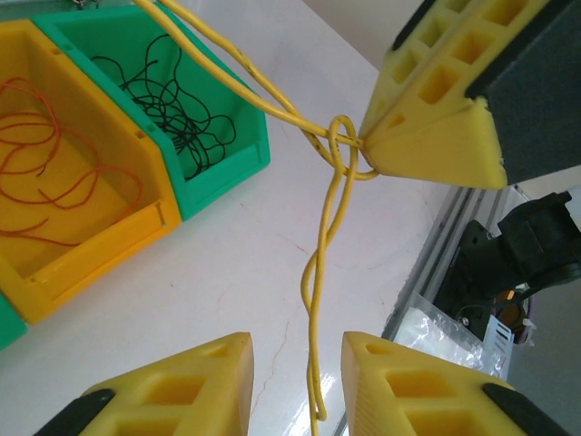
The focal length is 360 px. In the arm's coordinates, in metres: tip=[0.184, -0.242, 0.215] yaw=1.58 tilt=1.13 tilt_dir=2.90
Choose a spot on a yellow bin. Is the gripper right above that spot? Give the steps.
Yellow bin: at (43, 274)
Going straight down, the gripper lands at: (164, 423)
Offset right in the image ≈ -0.092 m
Offset up in the image ≈ 0.069 m
Image right, in the arm's axes = (cos(yaw), sin(yaw)) = (cos(1.58), sin(1.58)) = (-0.009, 1.000)
Image up, in the arm's axes = (-sin(yaw), cos(yaw)) = (-1.000, -0.009)
Move = offset right × image right + offset up × image up = -0.092 × (-0.009, 1.000) + 0.069 × (-1.000, -0.009) = (-0.068, -0.093) m
Target = tip + move = (0.184, -0.242) + (-0.068, -0.093) = (0.116, -0.335) m
Distance to move = √((-0.068)² + (-0.093)²) = 0.115 m
Lined up (within 0.02 m)? 0.115 ≥ 0.02, so no
